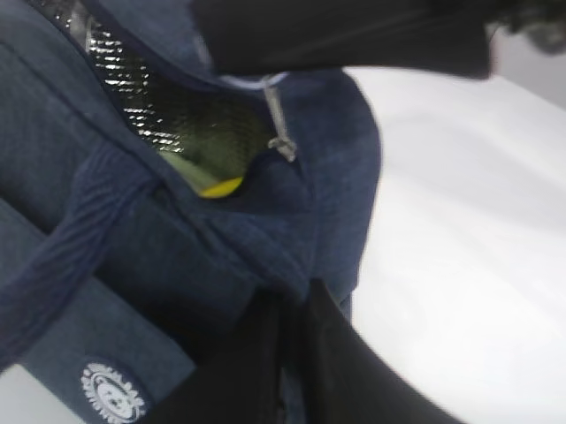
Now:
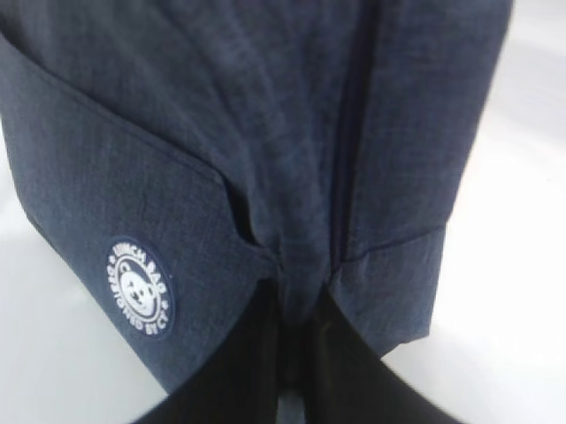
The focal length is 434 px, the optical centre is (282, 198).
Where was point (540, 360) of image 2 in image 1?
[455, 404]
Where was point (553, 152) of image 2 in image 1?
[463, 209]
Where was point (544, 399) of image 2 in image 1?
out of view
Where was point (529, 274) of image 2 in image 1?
[445, 322]
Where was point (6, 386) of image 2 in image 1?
out of view
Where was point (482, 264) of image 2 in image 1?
[405, 314]
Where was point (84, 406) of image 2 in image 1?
out of view
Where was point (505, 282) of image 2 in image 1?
[424, 331]
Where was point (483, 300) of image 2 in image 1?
[406, 349]
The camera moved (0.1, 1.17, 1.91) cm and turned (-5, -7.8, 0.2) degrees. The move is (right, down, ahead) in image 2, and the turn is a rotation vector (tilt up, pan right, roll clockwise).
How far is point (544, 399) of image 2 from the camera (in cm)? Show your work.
In image 1: out of view, so can't triangulate
Depth ≈ 20.4 cm
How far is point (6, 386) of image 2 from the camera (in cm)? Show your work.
In image 1: out of view, so can't triangulate
Depth ≈ 18.9 cm
